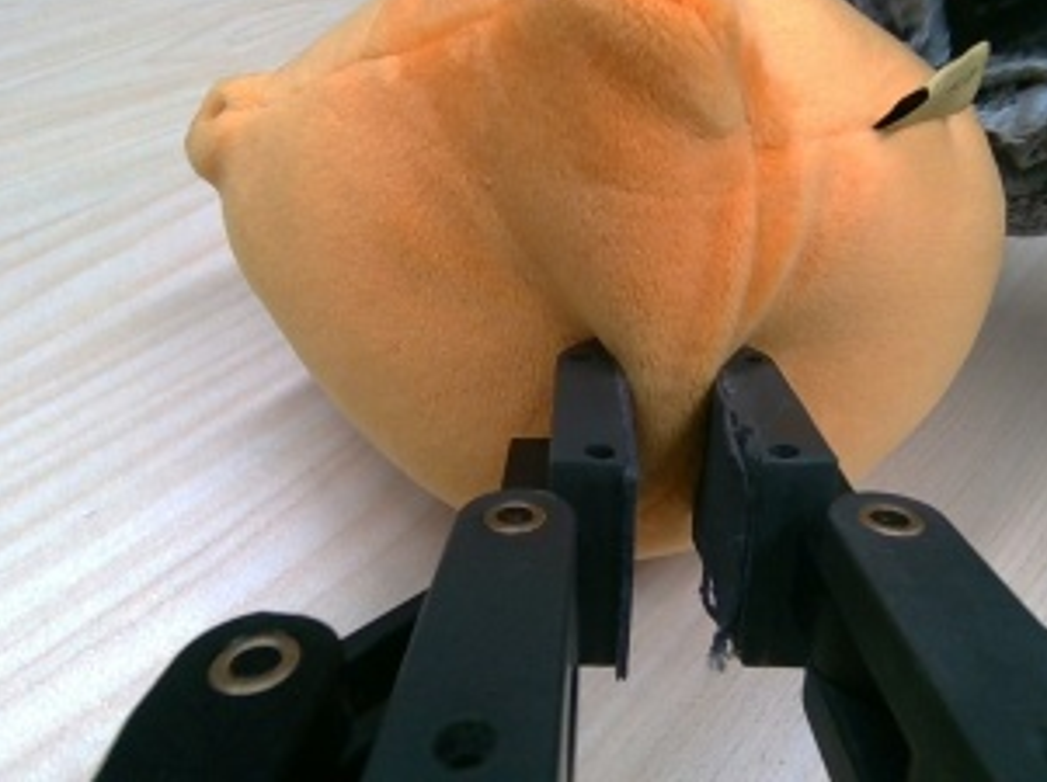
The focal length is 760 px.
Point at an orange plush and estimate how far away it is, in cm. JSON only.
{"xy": [565, 158], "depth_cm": 8.5}
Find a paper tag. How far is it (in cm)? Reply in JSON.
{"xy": [951, 92], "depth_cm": 9.6}
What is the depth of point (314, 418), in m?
0.169
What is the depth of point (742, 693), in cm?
14.6
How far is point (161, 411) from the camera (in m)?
0.164
